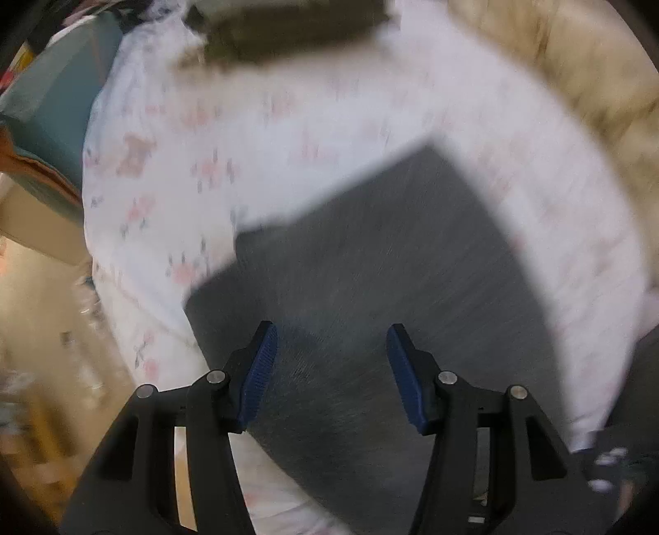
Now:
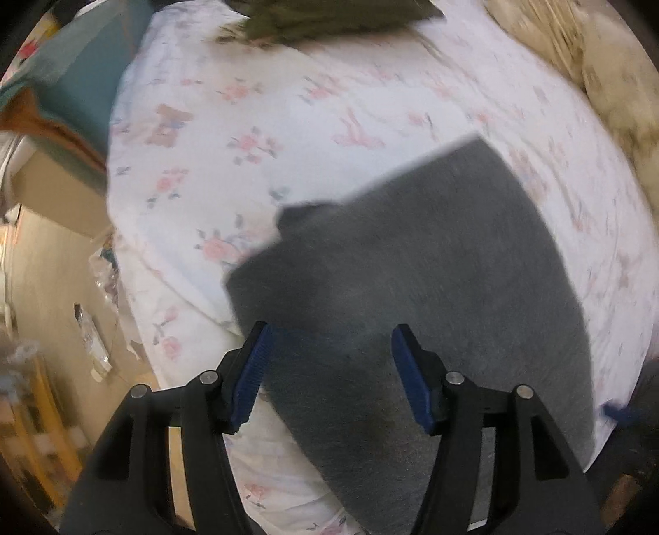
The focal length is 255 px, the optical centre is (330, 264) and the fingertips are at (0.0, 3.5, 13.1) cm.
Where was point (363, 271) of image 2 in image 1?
[314, 288]
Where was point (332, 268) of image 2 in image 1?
[284, 287]
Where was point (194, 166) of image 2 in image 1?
[161, 194]
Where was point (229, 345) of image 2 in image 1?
[201, 364]
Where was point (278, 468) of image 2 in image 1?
[258, 476]
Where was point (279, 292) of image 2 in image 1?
[232, 315]
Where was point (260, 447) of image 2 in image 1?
[240, 458]
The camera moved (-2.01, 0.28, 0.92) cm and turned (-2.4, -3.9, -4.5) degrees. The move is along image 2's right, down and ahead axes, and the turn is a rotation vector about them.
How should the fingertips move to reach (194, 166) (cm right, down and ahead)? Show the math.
Match in image 1: (161, 194)
Lens distortion: too large to triangulate
Depth by eye ≈ 21.6 cm
Right of the camera ≈ -13.7 cm
Down from the camera ≈ -9.8 cm
From the fingertips = (right, down, depth) − fingertips = (-13.7, -9.8, 21.6) − (0.0, 3.5, 13.1) = (-13.7, -13.3, 8.5) cm
Would closing now pinch that exact spot? no
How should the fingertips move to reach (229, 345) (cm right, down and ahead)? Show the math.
Match in image 1: (201, 364)
Lens distortion: too large to triangulate
Depth by eye ≈ 17.4 cm
Right of the camera ≈ -7.6 cm
Down from the camera ≈ 6.1 cm
From the fingertips = (right, down, depth) − fingertips = (-7.6, 6.1, 17.4) − (0.0, 3.5, 13.1) = (-7.6, 2.6, 4.3) cm
Would closing now pinch that exact spot? no
